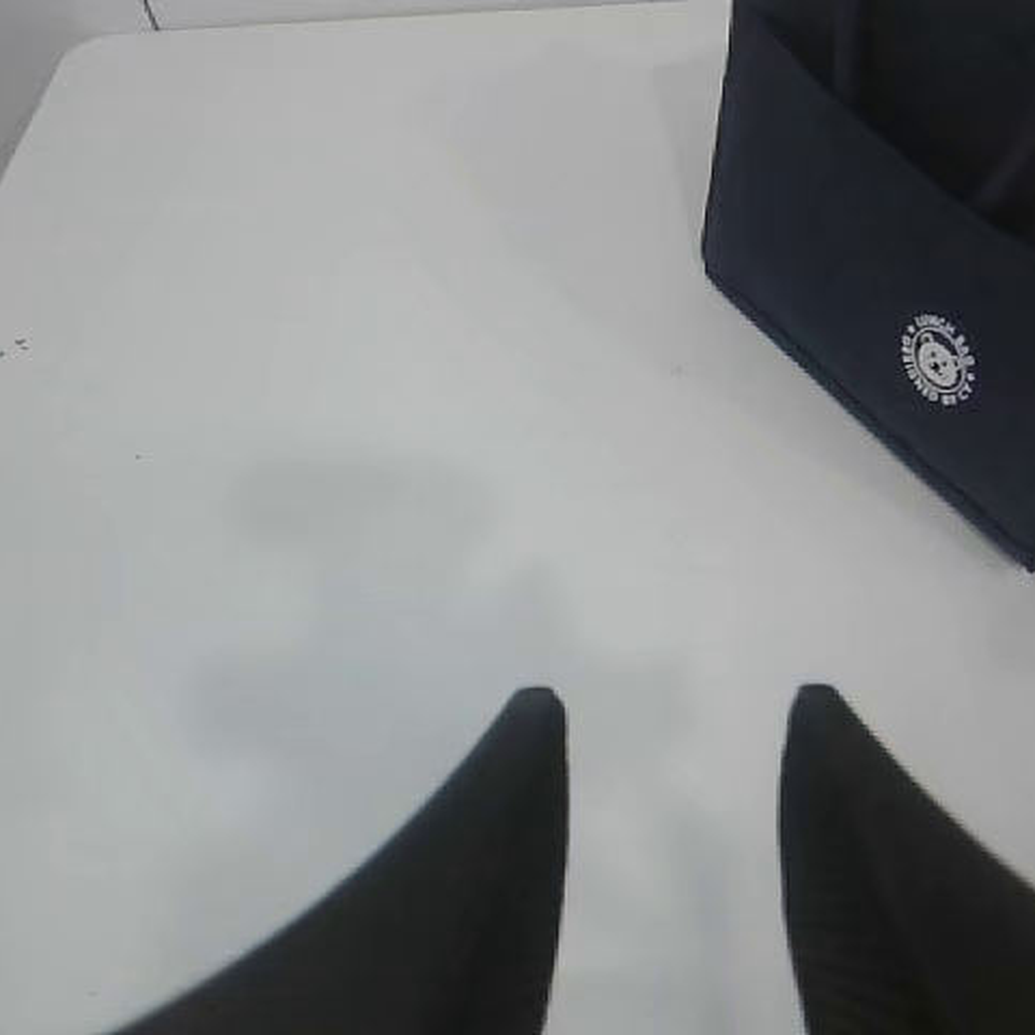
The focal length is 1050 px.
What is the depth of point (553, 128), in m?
0.47
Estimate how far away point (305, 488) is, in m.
0.34
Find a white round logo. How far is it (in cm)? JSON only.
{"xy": [939, 361], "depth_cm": 29.7}
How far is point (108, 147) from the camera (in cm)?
45.0
